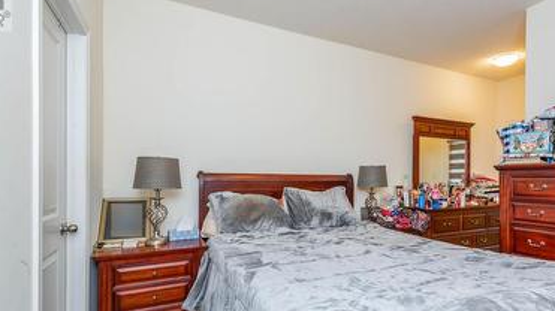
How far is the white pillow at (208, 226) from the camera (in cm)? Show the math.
Opposite edges: (209, 210), (214, 235)
Actual span ≈ 21.7 cm
Apparent span = √((214 - 209)² + (235 - 210)²) = 25 px
Focal length ≈ 320 px
Depth = focal length × actual span / apparent span = 320 × 21.7 / 25 = 277.8 cm
